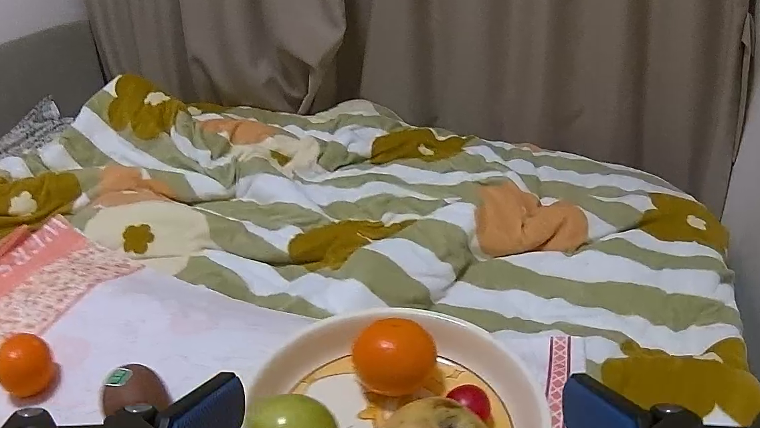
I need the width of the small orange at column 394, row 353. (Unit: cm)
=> Around 5.6 cm across.
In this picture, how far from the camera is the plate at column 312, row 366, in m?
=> Looks like 0.361 m.
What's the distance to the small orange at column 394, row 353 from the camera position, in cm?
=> That's 32.7 cm.
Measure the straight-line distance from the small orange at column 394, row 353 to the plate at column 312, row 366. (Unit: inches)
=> Best guess: 2.8 in.
